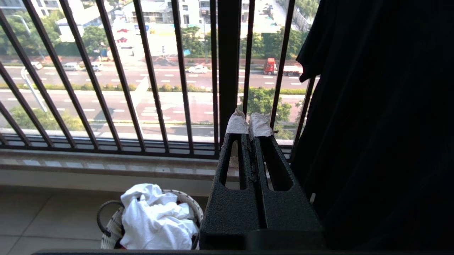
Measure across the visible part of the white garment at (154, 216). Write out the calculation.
Physical span ~ 28.0 cm
Opposite edges: (122, 216), (194, 217)
Span in the image = sqrt((194 - 122)**2 + (217 - 216)**2) = 72 px
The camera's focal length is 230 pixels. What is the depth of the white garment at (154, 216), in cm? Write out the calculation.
Distance = focal length * physical span / span in the image = 230 * 28.0 / 72 = 89.4 cm
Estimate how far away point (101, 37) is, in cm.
87.7
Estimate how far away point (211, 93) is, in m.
1.041
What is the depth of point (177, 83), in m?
1.001
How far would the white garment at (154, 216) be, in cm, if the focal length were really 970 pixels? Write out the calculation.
Distance = focal length * physical span / span in the image = 970 * 28.0 / 72 = 377.2 cm
